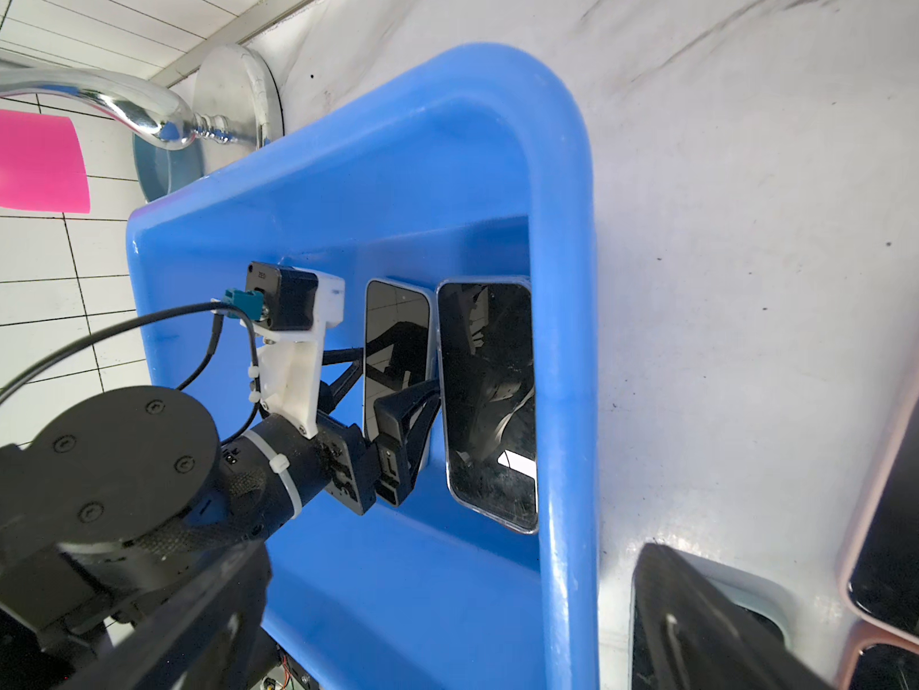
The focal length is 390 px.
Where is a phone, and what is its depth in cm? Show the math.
Position in the image: (485, 307)
Endpoints: (482, 278), (493, 519)
Size in pixels = sqrt((493 - 482)^2 + (519 - 278)^2) = 241 px
Real size: about 14.9 cm
Depth = focal length * real size / size in pixels = 390 * 14.9 / 241 = 24.1 cm
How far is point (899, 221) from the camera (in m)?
0.153
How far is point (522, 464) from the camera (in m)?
0.236
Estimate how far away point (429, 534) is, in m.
0.336
